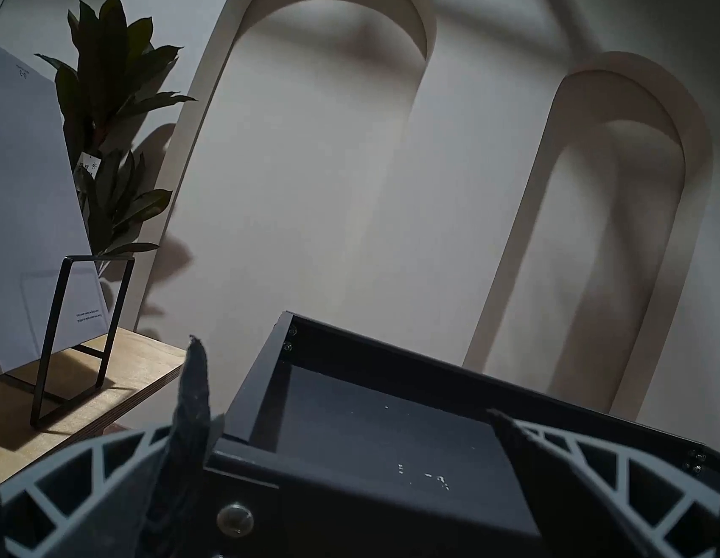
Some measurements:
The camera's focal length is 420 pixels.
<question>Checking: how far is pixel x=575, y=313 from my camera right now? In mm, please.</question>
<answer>~1732 mm</answer>
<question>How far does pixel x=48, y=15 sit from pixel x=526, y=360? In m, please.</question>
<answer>~2.681 m</answer>
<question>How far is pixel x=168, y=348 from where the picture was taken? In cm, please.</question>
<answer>~57.7 cm</answer>
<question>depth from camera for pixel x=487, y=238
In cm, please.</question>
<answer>~152.7 cm</answer>
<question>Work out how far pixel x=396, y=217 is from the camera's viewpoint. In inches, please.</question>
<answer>~59.8 in</answer>
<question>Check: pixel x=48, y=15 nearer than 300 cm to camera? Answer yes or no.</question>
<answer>yes</answer>
